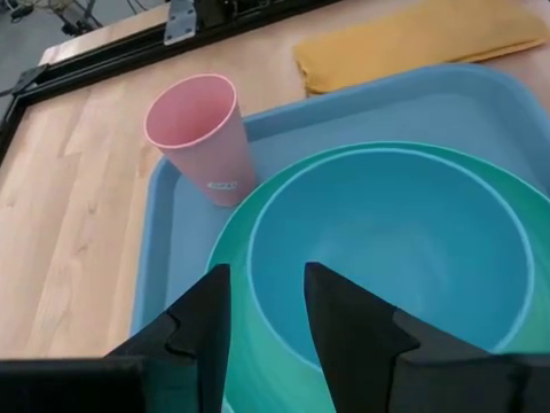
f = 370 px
<question>Work out how much the end effector should move sideways and vertically to point at the yellow napkin seen at x=441, y=30.</question>
<answer>Right by 22.2 cm, then up by 10.4 cm.</answer>
<question>how far till the fingertips are even with the yellow napkin seen at x=441, y=30</question>
<answer>About 35.2 cm.</answer>
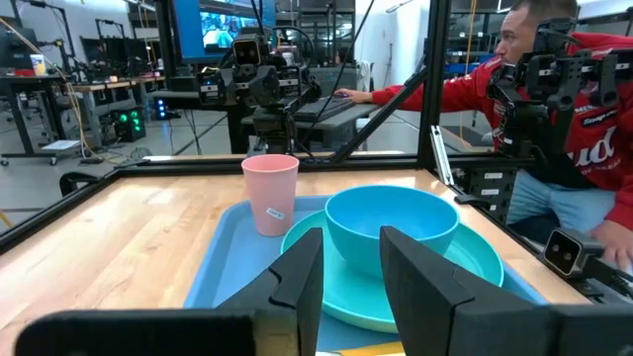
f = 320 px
<question>Work out how much the end effector should move sideways and vertically to point at the plate seen at x=354, y=295.</question>
<answer>Right by 2.8 cm, then down by 18.1 cm.</answer>
<question>how far till the fingertips are even with the plate seen at x=354, y=295</question>
<answer>About 19.0 cm.</answer>
